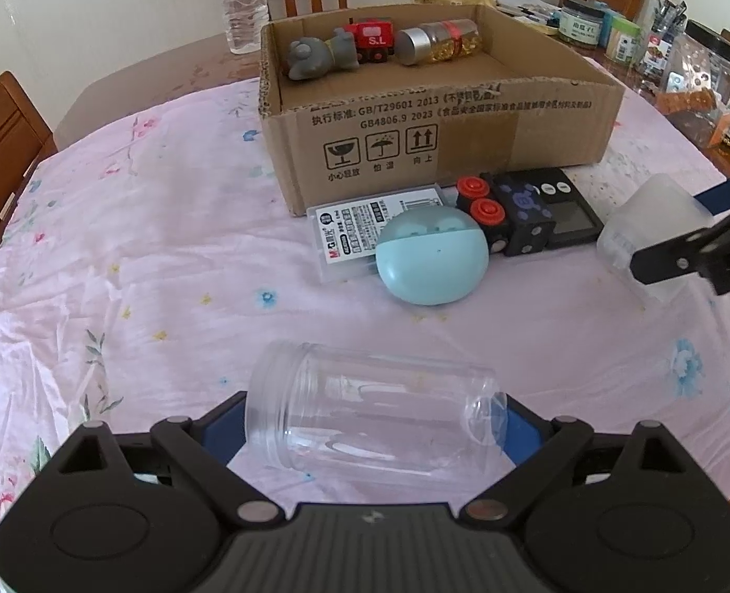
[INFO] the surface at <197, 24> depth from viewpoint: 0.94 m
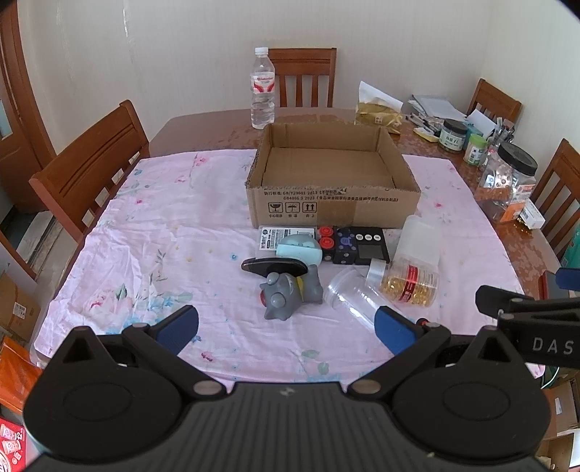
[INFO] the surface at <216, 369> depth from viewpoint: 0.27 m
